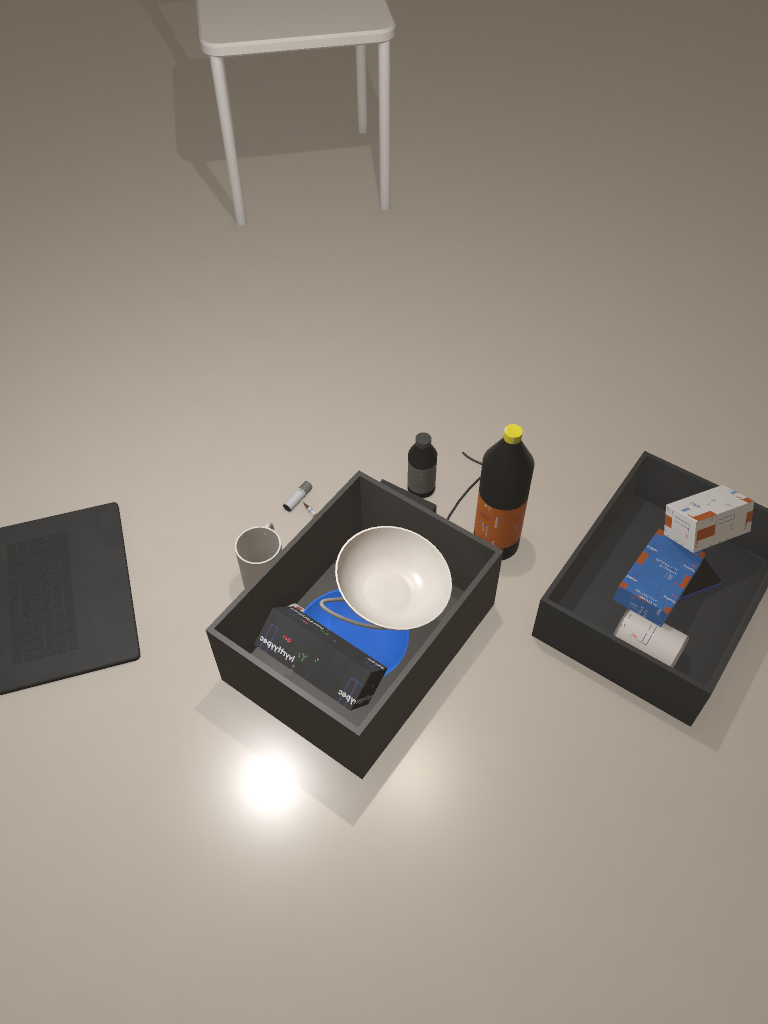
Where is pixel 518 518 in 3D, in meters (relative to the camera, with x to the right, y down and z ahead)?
(0.239, 0.012, 1.590)

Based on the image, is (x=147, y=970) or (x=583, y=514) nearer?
(x=147, y=970)

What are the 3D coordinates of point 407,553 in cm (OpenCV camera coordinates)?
(4.0, 7.0, 152.0)

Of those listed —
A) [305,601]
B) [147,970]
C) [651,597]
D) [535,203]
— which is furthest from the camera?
[535,203]

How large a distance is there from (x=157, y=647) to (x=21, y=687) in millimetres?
231

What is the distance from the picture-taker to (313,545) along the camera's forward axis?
1.564 meters

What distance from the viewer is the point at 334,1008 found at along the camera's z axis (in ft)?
4.039

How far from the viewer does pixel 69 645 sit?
156.2 cm

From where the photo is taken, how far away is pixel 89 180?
2452mm

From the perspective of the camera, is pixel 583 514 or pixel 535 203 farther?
pixel 535 203

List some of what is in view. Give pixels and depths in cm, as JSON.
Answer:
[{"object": "bottle", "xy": [504, 491], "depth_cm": 151.6}, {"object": "bowl", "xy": [393, 578], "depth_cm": 150.8}]

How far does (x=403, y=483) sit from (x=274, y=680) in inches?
22.64

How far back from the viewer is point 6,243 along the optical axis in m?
2.282

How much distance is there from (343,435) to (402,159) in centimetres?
104.7

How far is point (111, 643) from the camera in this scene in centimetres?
156.5

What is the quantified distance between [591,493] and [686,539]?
0.271 meters

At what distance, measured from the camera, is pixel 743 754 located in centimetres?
144.8

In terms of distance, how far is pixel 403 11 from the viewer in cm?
305.6
